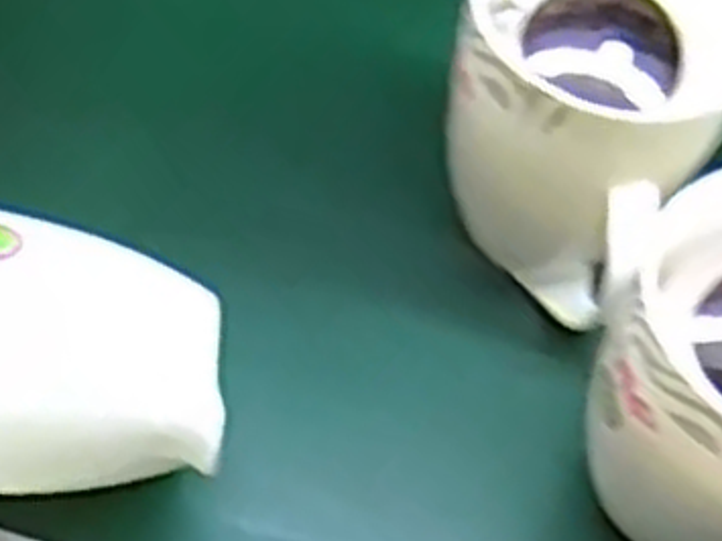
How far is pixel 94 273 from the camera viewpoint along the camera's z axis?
668mm

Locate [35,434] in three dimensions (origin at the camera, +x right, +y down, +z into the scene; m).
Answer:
(-0.154, 0.077, 0.643)

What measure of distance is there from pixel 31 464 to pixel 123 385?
6.1 centimetres

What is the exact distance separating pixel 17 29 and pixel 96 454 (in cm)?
46.7

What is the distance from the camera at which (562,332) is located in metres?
0.85

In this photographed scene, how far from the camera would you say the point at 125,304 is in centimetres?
66.6

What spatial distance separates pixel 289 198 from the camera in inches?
38.16

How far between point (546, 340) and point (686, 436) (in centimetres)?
22.6

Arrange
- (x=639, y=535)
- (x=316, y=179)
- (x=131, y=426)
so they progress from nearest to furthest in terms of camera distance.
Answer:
(x=131, y=426) < (x=639, y=535) < (x=316, y=179)

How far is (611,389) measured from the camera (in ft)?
2.19

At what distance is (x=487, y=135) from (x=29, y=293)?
0.27 meters

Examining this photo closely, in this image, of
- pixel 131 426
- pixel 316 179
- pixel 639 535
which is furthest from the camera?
pixel 316 179

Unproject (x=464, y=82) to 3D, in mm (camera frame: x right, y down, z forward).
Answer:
(54, -99, 749)

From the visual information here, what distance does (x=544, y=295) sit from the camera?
0.84m

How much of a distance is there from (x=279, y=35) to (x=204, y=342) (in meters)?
0.42

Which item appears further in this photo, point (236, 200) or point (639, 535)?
point (236, 200)

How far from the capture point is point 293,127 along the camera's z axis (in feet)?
3.27

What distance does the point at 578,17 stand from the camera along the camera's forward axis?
0.77 meters

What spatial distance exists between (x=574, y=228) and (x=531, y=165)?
0.05 metres

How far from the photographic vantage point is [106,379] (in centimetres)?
64.8

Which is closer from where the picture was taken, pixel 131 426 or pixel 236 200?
pixel 131 426

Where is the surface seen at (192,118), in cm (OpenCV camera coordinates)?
(-12.4, -11.1, 101.8)
